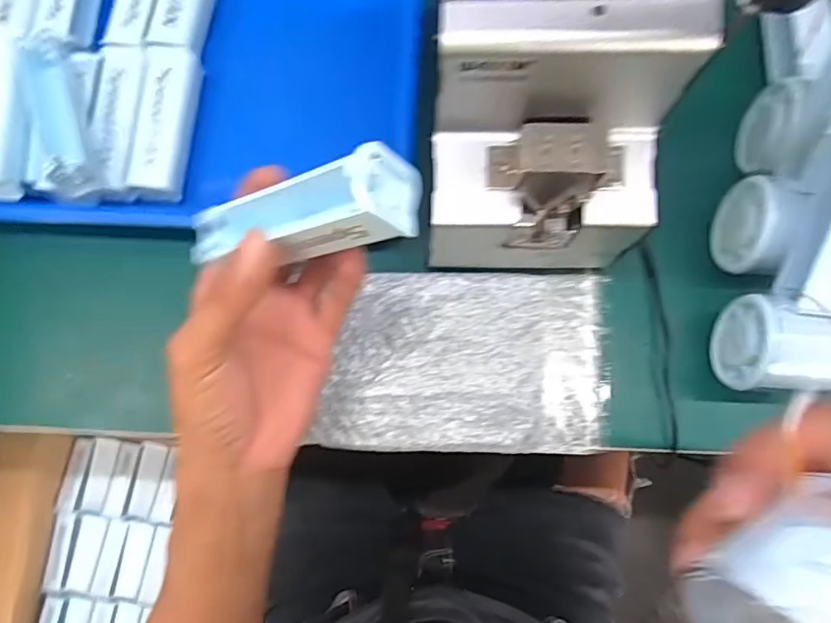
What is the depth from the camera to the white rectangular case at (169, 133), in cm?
38.1
